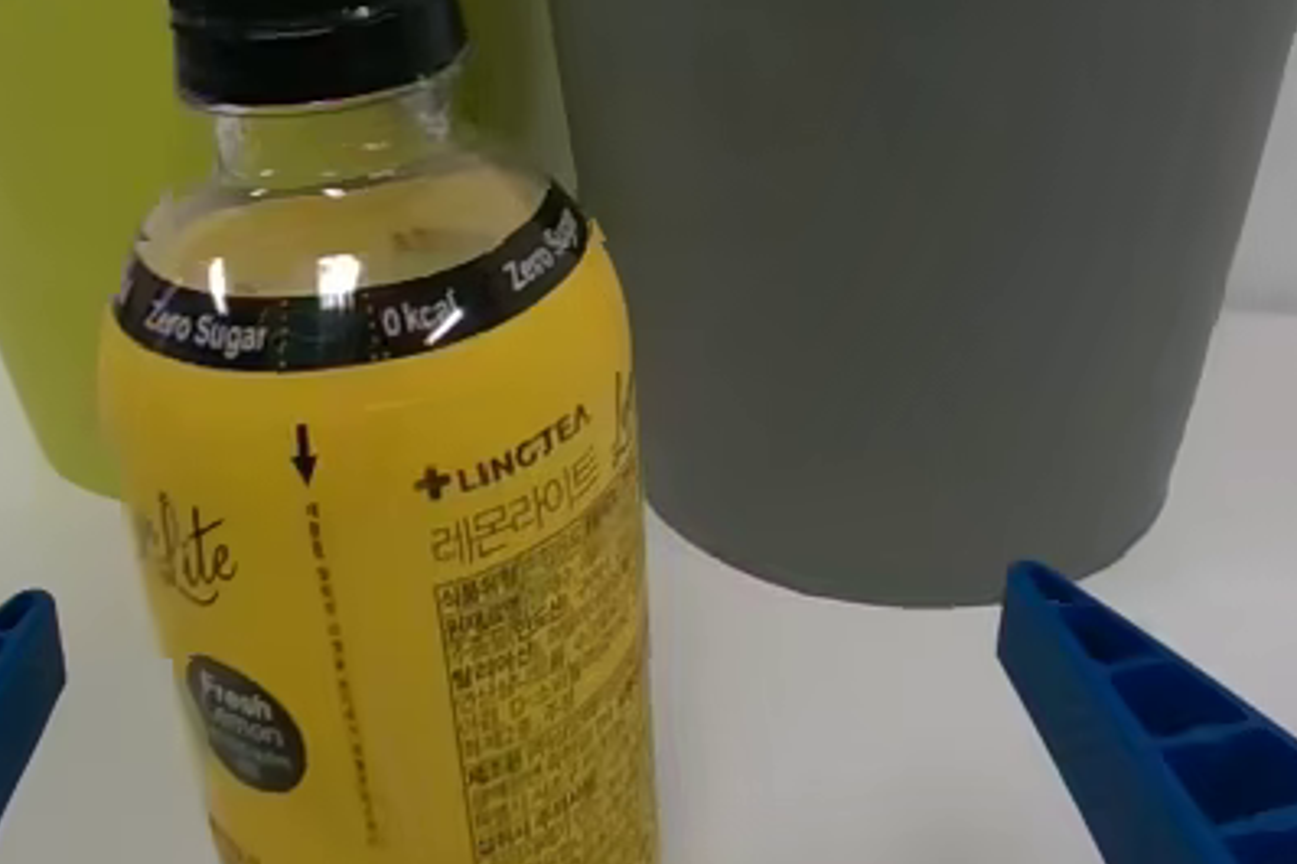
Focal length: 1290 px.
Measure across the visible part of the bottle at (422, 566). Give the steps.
True span: about 5.8 cm
Endpoints: (147, 588), (644, 549)
Span in the image = sqrt((644 - 147)^2 + (588 - 549)^2) = 499 px
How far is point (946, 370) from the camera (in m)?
0.290
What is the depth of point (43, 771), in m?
0.294
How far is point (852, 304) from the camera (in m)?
0.286
